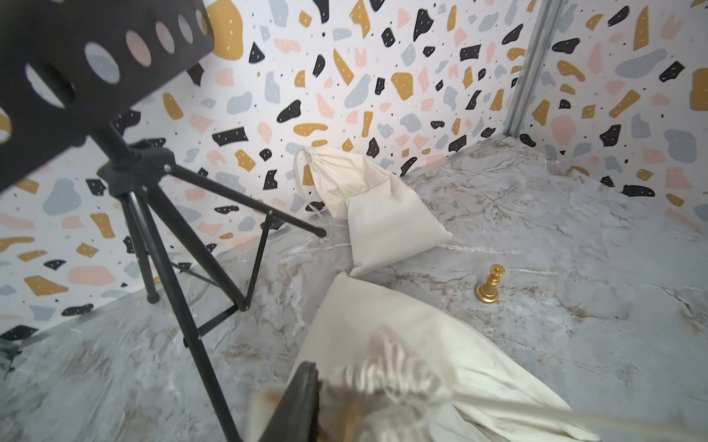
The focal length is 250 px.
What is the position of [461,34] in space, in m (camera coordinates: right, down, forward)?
(0.209, -0.341, 0.517)

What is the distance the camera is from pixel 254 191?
1.611 feet

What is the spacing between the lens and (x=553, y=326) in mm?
363

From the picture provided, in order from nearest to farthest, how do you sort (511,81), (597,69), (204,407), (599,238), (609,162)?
(204,407) → (599,238) → (597,69) → (609,162) → (511,81)

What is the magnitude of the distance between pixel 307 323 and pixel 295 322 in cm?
2.2

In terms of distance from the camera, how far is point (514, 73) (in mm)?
639

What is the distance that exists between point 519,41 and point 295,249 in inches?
25.39

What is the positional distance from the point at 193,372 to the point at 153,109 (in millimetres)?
360

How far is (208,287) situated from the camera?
1.529 ft

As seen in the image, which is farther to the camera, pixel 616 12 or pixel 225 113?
pixel 616 12

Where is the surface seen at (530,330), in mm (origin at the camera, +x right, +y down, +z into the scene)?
(248, 145, 362)

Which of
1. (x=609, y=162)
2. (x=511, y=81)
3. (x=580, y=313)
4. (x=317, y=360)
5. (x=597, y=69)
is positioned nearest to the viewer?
(x=317, y=360)

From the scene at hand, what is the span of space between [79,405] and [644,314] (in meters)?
0.815

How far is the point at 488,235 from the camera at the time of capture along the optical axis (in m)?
0.478

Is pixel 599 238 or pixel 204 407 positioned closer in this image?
pixel 204 407

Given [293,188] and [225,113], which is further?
[293,188]

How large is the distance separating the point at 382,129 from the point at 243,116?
0.909 ft

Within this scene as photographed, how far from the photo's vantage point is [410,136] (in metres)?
0.597

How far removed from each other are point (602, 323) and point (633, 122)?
0.374 metres

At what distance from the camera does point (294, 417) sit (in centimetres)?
6.5

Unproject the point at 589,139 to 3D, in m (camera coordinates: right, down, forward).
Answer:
(0.496, -0.160, 0.561)

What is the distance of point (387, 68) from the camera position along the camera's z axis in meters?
0.482

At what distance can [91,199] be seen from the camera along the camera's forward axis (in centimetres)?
36.2
